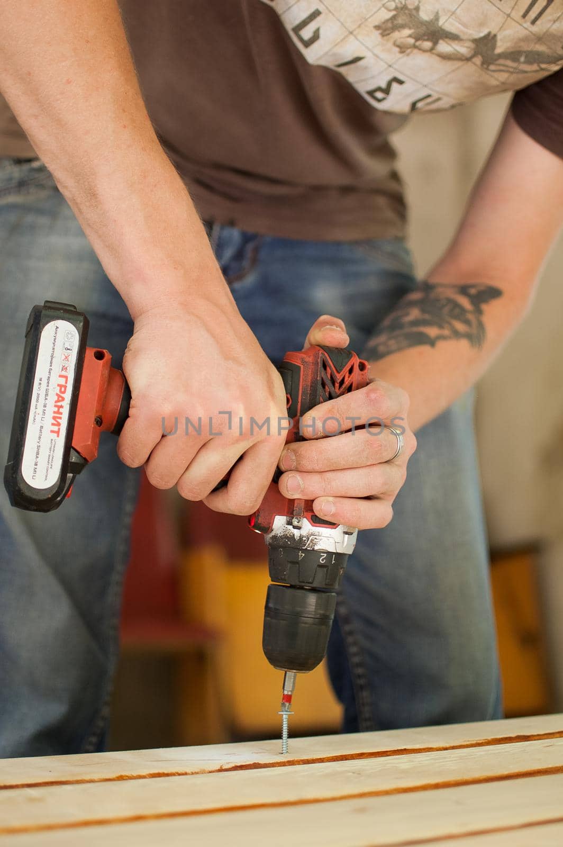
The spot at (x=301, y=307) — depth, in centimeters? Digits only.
84.0
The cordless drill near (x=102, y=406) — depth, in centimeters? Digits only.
60.5
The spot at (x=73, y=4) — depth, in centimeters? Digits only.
58.7
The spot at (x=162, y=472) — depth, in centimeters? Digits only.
63.1
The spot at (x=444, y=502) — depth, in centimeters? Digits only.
82.9
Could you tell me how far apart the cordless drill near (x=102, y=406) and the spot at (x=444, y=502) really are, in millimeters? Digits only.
328
